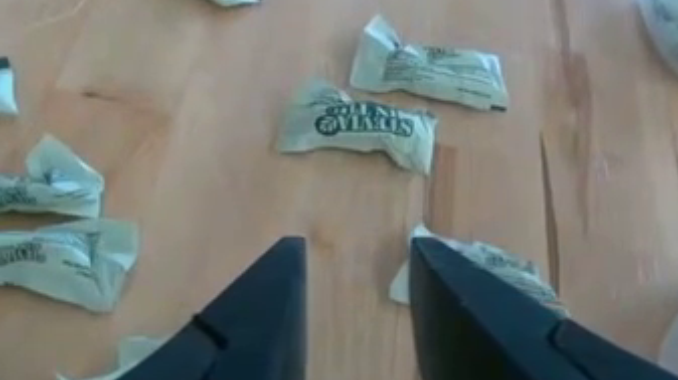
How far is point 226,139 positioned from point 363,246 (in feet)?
0.190

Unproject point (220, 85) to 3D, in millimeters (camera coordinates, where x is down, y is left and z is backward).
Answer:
(-37, 42, -230)

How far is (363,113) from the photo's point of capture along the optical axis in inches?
8.71

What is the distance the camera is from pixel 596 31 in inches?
11.30

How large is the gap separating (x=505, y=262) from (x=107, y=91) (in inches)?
5.57

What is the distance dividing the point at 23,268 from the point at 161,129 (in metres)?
0.064

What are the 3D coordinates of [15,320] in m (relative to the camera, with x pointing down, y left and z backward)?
(0.035, 0.088, -0.174)

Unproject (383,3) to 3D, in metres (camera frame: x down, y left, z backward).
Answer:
(-0.078, -0.018, -0.269)

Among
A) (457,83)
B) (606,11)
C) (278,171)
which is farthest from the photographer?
(606,11)

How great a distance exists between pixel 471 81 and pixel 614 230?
7.2cm

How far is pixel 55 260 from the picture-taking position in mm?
175

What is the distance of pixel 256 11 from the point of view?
253 mm

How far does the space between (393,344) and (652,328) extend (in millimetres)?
87

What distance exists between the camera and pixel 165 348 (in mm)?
69

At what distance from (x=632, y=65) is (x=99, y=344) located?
23.6cm

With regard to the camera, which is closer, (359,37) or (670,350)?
(670,350)

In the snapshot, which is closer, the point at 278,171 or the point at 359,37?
the point at 278,171

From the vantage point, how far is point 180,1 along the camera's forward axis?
0.811 feet

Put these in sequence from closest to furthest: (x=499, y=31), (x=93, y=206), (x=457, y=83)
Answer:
1. (x=93, y=206)
2. (x=457, y=83)
3. (x=499, y=31)

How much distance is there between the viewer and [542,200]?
0.764 ft

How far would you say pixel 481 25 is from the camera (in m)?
0.275

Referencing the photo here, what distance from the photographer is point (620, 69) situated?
27.7 centimetres

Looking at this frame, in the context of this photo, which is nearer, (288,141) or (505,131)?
(288,141)
